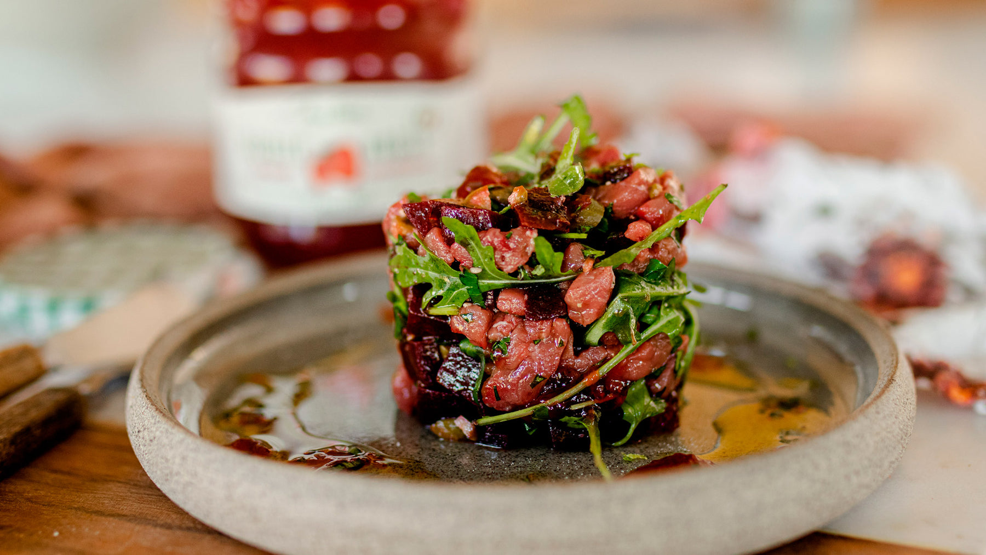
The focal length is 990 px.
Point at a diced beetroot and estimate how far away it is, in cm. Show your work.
Pixel: (448, 210)
Opposite edges: (404, 213), (500, 219)
Size in pixels = √((500 - 404)² + (219 - 213)²) = 96 px
Actual size ≈ 2.2 cm
Depth = focal length · actual size / size in pixels = 990 · 2.2 / 96 = 22.7 cm
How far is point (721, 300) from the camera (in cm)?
30.8
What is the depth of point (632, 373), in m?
0.229
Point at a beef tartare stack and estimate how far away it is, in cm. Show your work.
Pixel: (546, 295)
Opposite edges: (463, 436), (626, 156)
Size in pixels = √((626 - 463)² + (436 - 156)²) = 324 px
Actual size ≈ 7.4 cm
Depth = focal length · actual size / size in pixels = 990 · 7.4 / 324 = 22.6 cm
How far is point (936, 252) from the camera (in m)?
0.335
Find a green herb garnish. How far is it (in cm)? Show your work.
Pixel: (660, 326)
Opposite edges: (478, 425), (683, 314)
Size in pixels = √((683 - 478)² + (425 - 314)²) = 233 px
Actual size ≈ 5.3 cm
Depth = focal length · actual size / size in pixels = 990 · 5.3 / 233 = 22.5 cm
